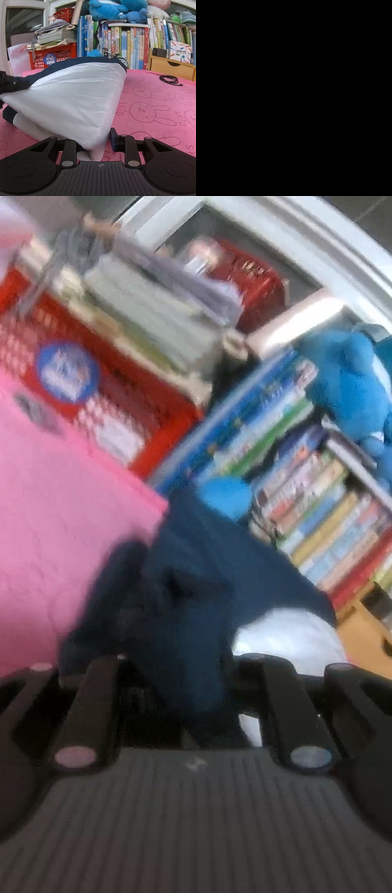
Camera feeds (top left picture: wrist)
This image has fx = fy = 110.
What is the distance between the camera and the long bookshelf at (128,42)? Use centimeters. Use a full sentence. In this image, the depth of the long bookshelf at (128,42) is roughly 50.3 centimeters.
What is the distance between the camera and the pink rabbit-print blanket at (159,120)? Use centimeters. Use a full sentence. In this image, the depth of the pink rabbit-print blanket at (159,120) is roughly 19.2 centimeters.
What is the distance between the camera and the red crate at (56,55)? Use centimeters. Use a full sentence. In this image, the depth of the red crate at (56,55) is roughly 57.7 centimeters.
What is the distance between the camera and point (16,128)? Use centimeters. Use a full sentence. In this image, the depth of point (16,128) is roughly 17.2 centimeters.
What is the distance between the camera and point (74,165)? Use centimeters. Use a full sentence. In this image, the depth of point (74,165) is roughly 5.4 centimeters.
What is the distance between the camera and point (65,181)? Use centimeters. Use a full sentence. In this image, the depth of point (65,181) is roughly 4.1 centimeters.
